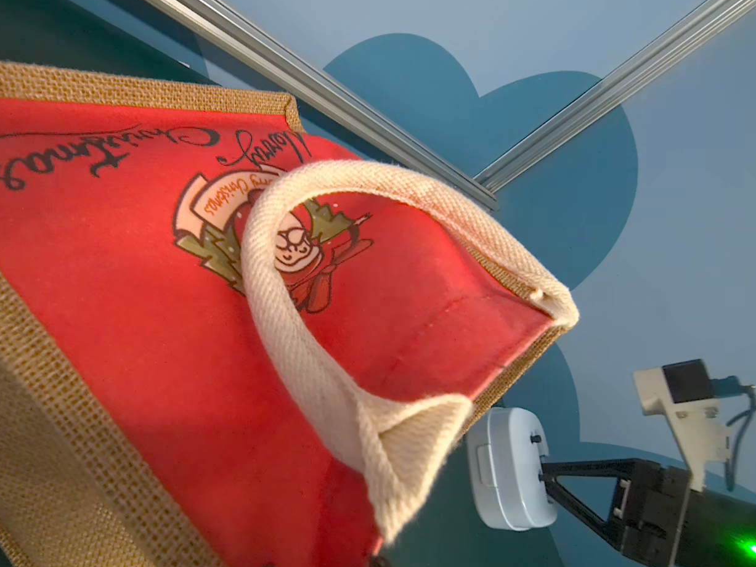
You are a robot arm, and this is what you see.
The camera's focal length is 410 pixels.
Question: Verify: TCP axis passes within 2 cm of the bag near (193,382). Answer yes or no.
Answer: no

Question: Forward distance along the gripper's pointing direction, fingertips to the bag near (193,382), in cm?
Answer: 4.1 cm

